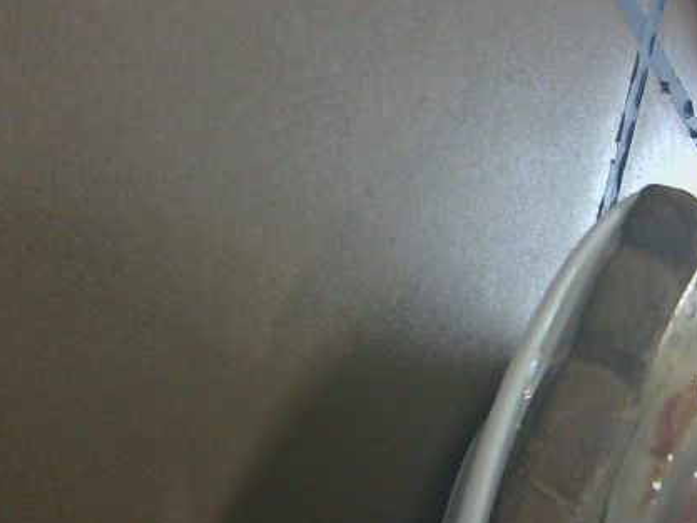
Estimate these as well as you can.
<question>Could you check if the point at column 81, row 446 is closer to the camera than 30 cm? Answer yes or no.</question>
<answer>Yes</answer>
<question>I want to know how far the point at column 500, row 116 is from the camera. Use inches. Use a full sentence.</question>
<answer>Seen from the camera, the point at column 500, row 116 lies at a depth of 7.4 in.</answer>
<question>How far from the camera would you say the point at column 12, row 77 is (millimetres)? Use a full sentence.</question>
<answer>Relative to the camera, the point at column 12, row 77 sits at a depth of 102 mm.</answer>
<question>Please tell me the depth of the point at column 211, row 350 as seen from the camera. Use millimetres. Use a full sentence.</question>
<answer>From the lens, the point at column 211, row 350 is about 128 mm away.</answer>
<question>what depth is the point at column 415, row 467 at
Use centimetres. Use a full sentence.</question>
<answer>In camera coordinates, the point at column 415, row 467 has a depth of 17.2 cm.</answer>
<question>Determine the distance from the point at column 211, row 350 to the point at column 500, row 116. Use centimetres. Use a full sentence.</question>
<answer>As the crow flies, the point at column 211, row 350 to the point at column 500, row 116 is 9.8 cm.</answer>
